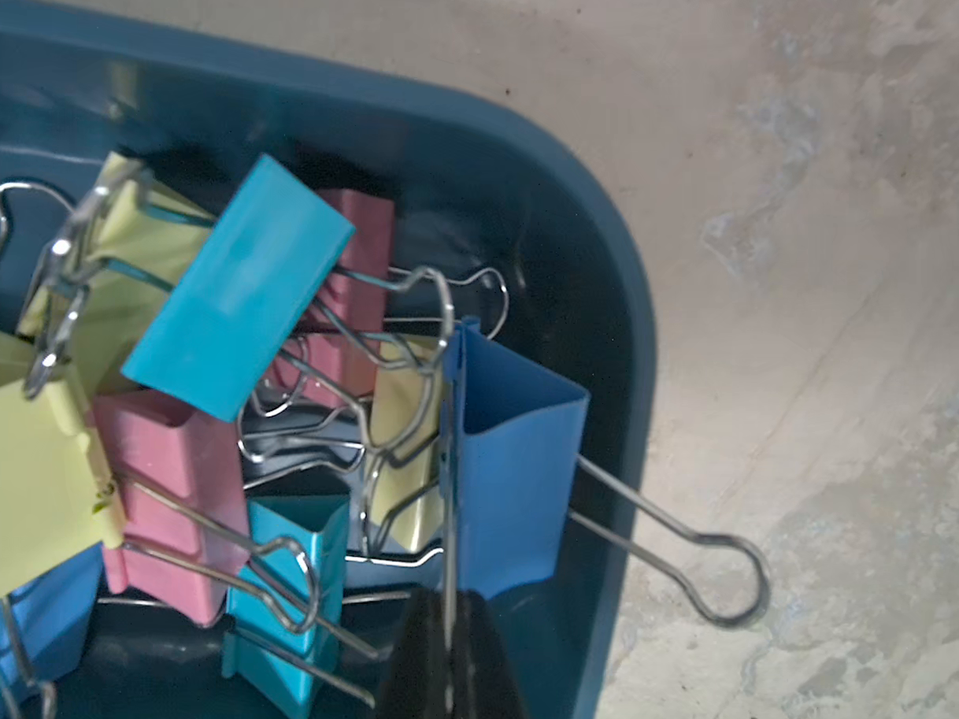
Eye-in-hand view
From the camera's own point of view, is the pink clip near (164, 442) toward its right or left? left
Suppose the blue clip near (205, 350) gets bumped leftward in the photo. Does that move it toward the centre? no
